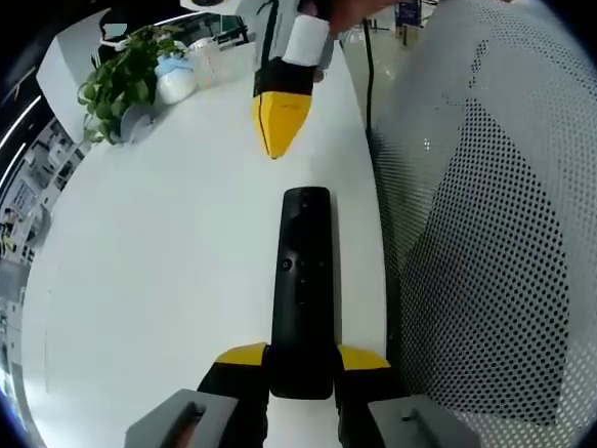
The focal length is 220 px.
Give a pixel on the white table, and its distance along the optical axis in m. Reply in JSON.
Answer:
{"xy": [160, 282], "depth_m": 0.165}

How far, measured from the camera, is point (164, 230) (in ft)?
0.65

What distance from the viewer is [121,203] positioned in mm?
251

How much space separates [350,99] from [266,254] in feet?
0.83

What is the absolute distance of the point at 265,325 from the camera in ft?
0.43

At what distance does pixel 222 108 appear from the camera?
13.25 inches

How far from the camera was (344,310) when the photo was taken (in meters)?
0.13

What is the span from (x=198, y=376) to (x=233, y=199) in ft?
0.52

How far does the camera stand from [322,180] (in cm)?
19.1

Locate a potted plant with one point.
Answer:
(118, 77)

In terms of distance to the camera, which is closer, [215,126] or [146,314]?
[146,314]

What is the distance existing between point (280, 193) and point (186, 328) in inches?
5.50

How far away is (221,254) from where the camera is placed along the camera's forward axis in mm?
168

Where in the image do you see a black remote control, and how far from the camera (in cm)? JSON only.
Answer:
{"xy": [304, 282], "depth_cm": 12.4}

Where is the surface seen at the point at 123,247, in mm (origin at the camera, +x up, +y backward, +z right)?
(-25, -200, -215)

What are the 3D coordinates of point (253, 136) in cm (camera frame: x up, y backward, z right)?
(11.0, -25.4, -5.7)

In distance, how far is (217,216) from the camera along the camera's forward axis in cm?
19.1

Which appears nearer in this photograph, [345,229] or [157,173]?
[345,229]

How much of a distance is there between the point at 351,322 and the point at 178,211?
0.650 ft

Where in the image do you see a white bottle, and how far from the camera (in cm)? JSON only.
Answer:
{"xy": [175, 77], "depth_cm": 39.4}

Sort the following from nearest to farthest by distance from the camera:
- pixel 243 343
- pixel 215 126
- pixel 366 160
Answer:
pixel 243 343
pixel 366 160
pixel 215 126
